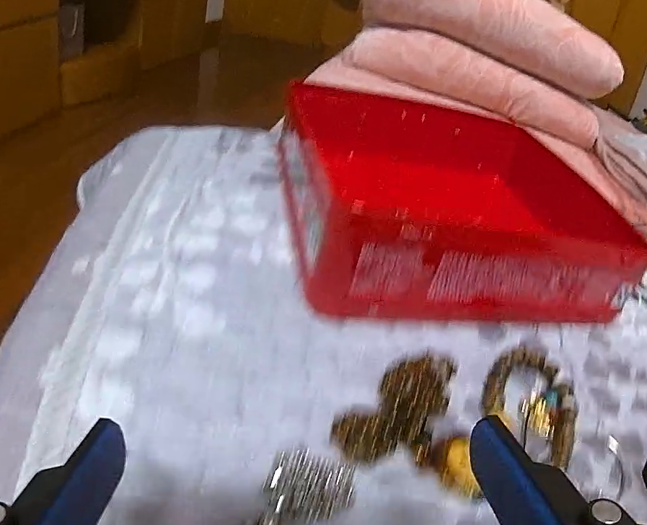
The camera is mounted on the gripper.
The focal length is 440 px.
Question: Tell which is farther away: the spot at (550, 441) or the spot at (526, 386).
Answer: The spot at (526, 386)

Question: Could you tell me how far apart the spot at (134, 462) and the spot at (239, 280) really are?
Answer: 0.121 m

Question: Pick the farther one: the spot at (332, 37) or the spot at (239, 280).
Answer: The spot at (332, 37)

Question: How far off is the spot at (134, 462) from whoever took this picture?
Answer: 0.145 m

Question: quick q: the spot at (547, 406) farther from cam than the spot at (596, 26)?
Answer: No

